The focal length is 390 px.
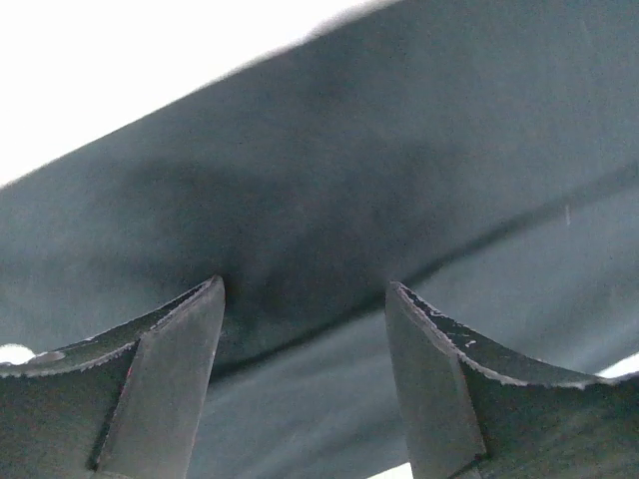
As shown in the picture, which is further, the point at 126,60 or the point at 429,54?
the point at 429,54

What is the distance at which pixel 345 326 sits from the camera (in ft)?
0.577

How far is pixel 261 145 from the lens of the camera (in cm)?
12.7

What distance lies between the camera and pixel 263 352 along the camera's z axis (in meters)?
0.172

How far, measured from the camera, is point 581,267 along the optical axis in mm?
183

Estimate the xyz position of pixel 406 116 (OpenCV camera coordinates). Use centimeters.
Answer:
(3.1, -4.4, 13.5)

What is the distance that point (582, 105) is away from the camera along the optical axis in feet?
0.465

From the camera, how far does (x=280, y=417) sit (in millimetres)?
203

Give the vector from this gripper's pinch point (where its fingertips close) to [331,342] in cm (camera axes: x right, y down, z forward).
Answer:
(1.2, 2.8, 2.9)

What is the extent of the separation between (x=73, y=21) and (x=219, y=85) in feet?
0.123

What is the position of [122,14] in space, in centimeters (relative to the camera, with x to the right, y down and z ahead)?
(-4.9, -5.7, 9.7)

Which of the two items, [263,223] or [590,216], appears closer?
[263,223]

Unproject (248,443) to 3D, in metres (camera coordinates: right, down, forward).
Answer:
(-0.038, 0.109, 0.210)

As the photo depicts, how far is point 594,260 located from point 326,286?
129 mm

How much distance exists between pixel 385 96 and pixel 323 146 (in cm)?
2.6

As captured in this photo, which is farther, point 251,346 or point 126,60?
point 251,346

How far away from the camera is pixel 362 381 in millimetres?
199

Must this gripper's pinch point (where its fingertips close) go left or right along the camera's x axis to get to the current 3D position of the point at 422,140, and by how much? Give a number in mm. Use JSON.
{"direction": "right", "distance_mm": 44}

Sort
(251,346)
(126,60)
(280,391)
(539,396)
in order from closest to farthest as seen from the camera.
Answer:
(539,396) → (126,60) → (251,346) → (280,391)

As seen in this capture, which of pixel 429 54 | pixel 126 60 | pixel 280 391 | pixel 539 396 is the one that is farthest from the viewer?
pixel 280 391

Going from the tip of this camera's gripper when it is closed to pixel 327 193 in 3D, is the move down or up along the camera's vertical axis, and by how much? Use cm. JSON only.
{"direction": "up", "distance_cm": 3.6}

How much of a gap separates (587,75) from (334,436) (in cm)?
20.7

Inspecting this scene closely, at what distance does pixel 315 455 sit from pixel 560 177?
0.195 m

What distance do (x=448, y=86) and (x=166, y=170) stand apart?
0.097m

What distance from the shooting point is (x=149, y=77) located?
0.348 feet

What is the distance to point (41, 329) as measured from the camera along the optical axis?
0.453ft

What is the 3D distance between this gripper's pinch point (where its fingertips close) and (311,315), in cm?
2.3
